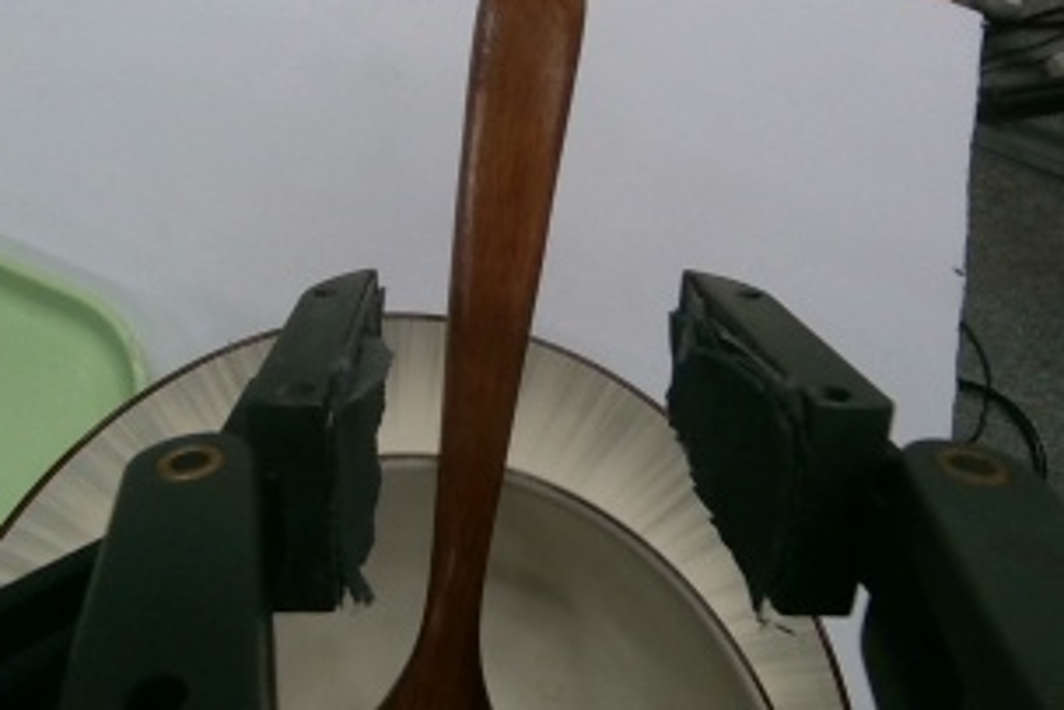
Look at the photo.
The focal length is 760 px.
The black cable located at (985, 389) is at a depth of 96.8 cm.
